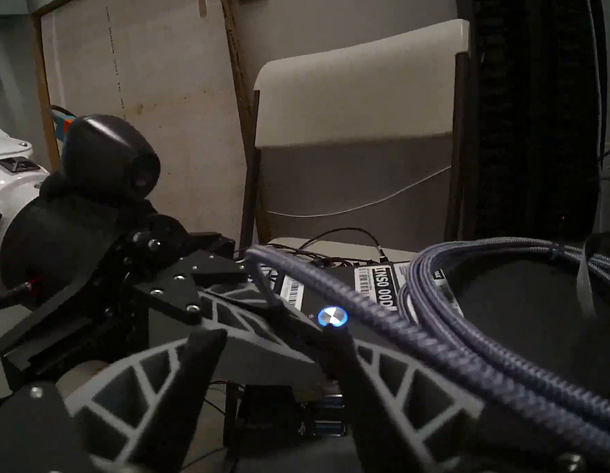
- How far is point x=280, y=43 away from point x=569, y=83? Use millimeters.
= 764
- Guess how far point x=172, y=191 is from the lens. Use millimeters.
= 922
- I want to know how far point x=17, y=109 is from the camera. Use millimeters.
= 975
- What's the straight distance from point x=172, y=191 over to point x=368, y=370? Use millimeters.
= 941
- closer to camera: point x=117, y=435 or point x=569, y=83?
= point x=117, y=435
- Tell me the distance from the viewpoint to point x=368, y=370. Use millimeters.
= 84
